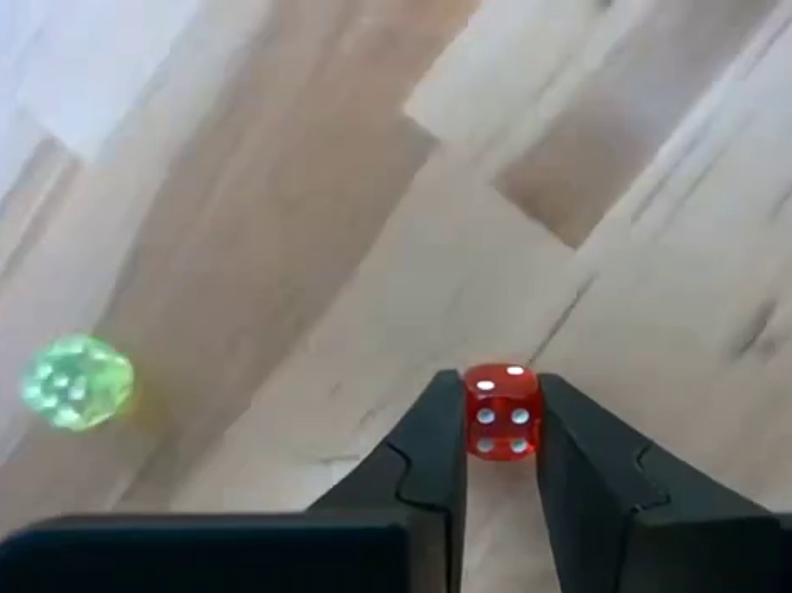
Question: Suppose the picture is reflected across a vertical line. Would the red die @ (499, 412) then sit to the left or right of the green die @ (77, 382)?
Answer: left

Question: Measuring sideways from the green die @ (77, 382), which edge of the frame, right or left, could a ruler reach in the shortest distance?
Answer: left

